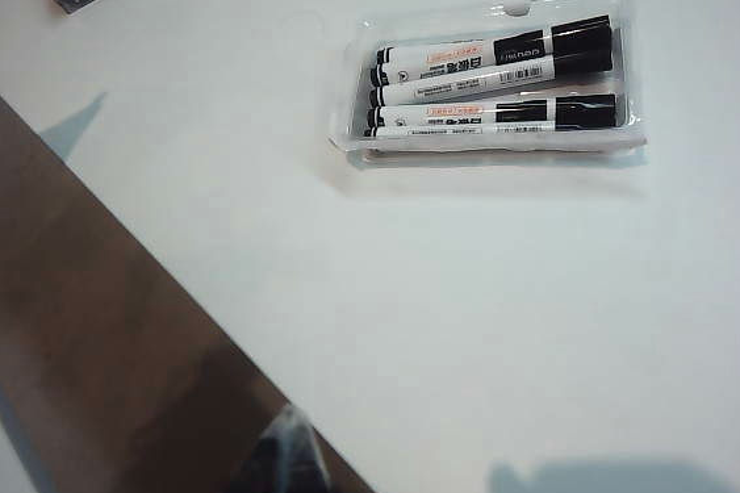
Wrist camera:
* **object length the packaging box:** 17 cm.
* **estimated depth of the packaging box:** 37 cm.
